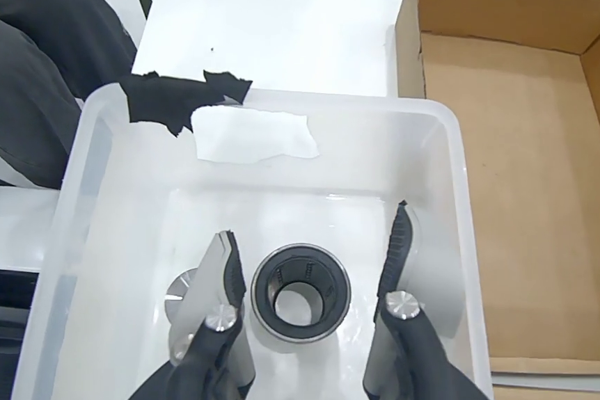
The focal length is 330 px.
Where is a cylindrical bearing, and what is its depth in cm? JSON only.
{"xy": [305, 268], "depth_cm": 19.3}
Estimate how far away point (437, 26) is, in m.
0.321
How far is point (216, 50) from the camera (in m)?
0.310
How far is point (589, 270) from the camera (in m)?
0.260
